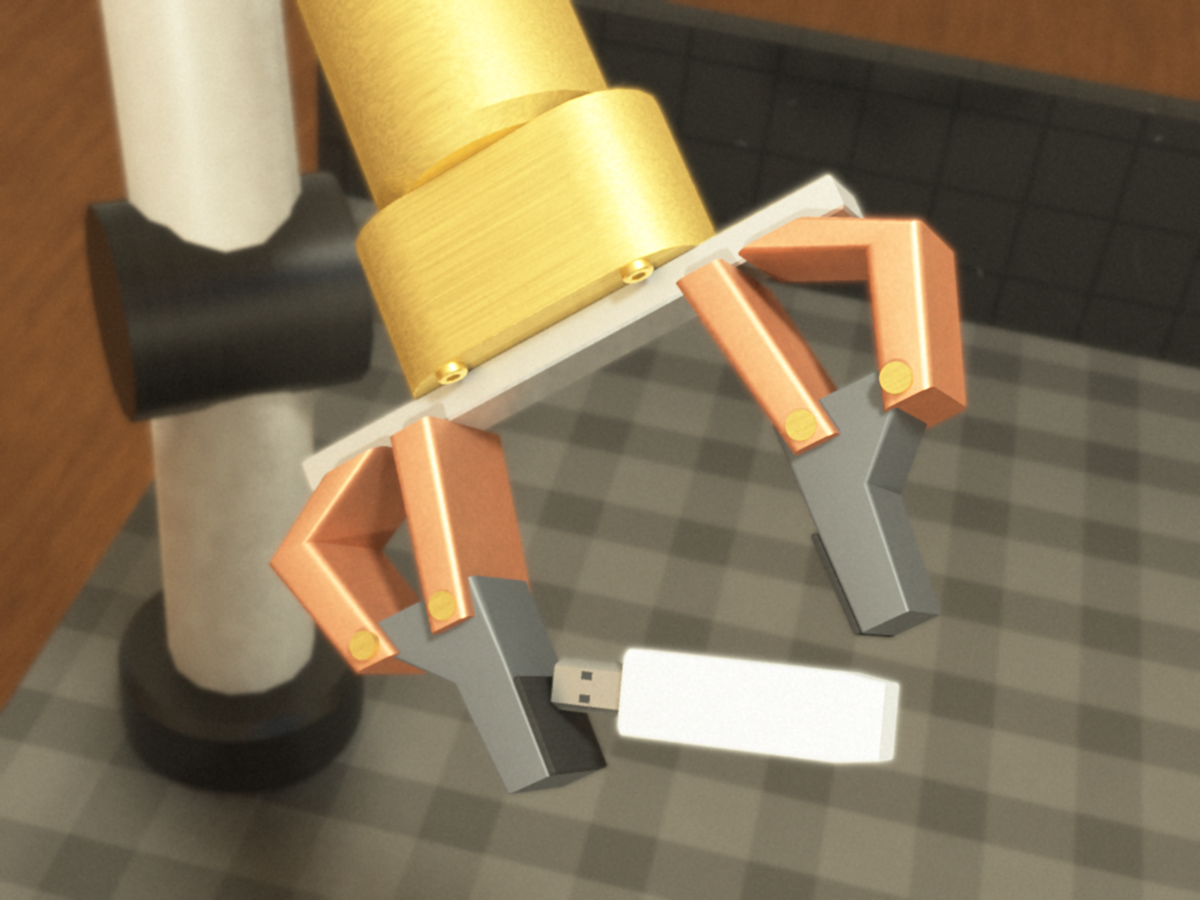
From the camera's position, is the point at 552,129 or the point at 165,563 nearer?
the point at 552,129

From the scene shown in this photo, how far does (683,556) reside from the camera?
76.5cm

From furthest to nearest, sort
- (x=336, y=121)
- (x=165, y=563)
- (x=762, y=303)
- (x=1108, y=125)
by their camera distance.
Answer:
(x=336, y=121)
(x=1108, y=125)
(x=165, y=563)
(x=762, y=303)

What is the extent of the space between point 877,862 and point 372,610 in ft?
1.318

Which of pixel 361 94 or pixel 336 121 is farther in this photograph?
pixel 336 121

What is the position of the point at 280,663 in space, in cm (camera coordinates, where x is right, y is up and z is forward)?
(-11.0, -7.3, 63.7)

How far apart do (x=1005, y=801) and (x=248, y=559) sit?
0.950 feet

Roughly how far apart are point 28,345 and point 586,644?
49.89 inches

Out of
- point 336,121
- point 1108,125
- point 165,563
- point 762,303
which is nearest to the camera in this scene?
point 762,303

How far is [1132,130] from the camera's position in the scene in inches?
32.86

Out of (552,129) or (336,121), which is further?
(336,121)

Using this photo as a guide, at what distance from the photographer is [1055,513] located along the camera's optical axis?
0.808 m

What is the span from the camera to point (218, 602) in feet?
2.002

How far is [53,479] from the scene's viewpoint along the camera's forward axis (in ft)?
5.556

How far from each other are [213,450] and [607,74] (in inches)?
14.76

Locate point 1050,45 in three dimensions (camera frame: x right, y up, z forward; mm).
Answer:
(624, 561, 2568)

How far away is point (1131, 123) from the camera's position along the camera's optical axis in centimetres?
83.3

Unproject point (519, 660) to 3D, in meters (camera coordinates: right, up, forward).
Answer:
(-0.012, -0.032, 0.285)

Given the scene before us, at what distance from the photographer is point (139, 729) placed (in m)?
0.643

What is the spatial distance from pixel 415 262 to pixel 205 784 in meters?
0.395

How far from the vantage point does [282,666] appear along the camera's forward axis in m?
0.639

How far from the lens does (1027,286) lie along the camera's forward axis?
0.895 metres

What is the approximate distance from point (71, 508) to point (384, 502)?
4.695 ft
